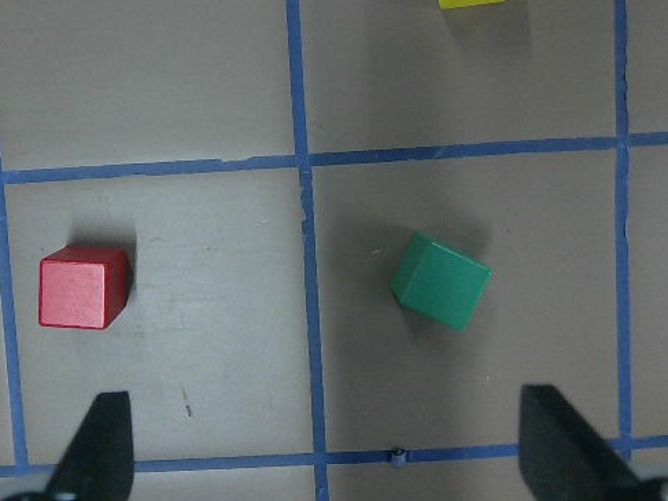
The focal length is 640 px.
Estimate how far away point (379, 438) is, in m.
0.503
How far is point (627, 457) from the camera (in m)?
0.500
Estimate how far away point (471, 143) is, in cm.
48.3
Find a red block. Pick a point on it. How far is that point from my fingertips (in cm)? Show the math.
Where the fingertips would meet: at (320, 402), depth ~ 16.0 cm
Red block: at (82, 280), depth ~ 44.7 cm
Ahead = object depth - fingertip depth = 44.7 - 16.0 = 28.7 cm
Right of the fingertips ~ -14.4 cm
Down from the fingertips ~ 1.7 cm
Distance = sqrt(ahead**2 + right**2 + down**2) = sqrt(28.7**2 + (-14.4)**2 + 1.7**2) = 32.2 cm
